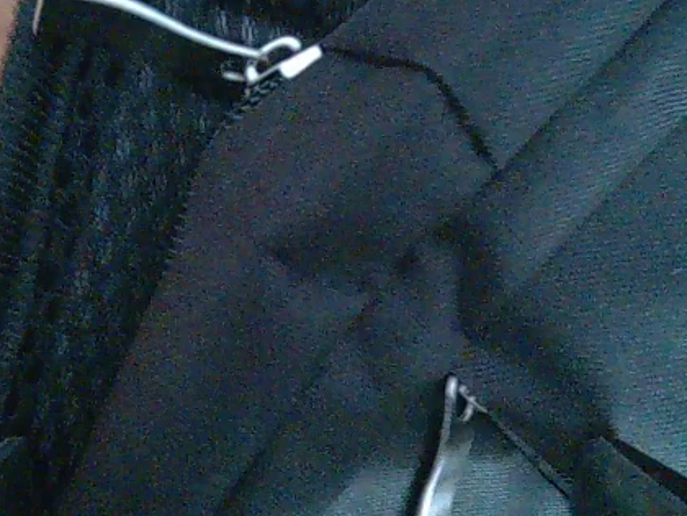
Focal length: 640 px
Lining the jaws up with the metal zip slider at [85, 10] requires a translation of 2.9cm left and 6.4cm up.
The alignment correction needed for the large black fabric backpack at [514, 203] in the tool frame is 2.8cm right and 4.1cm up.
